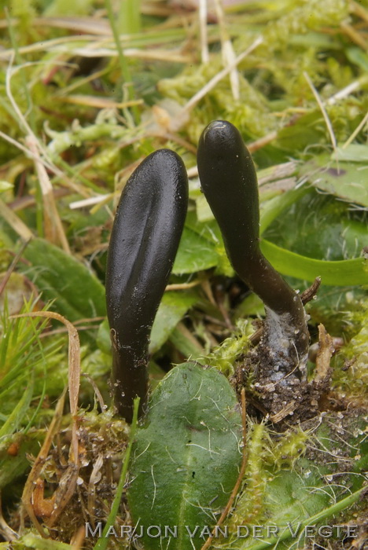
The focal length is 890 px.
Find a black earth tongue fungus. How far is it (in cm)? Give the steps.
Pixel: (247, 254)
Endpoints: (211, 122), (292, 391)
Apparent span = √((292 − 211)² + (391 − 122)²) = 281 px
True span ≈ 4.1 cm
Distance = focal length × true span / apparent span = 890 × 4.1 / 281 = 13.0 cm
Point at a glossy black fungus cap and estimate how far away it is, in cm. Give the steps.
Pixel: (141, 267)
Endpoints: (120, 413), (160, 149)
Apparent span = √((160 − 120)² + (413 − 149)²) = 267 px
True span ≈ 3.9 cm
Distance = focal length × true span / apparent span = 890 × 3.9 / 267 = 13.0 cm
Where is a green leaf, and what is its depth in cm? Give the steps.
Pixel: (185, 456)
Endpoints: (166, 547), (204, 369)
Apparent span = √((204 − 166)² + (547 − 369)²) = 182 px
True span ≈ 2.8 cm
Distance = focal length × true span / apparent span = 890 × 2.8 / 182 = 13.7 cm
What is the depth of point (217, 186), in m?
0.120
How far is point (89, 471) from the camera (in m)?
0.140
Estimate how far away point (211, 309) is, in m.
0.171
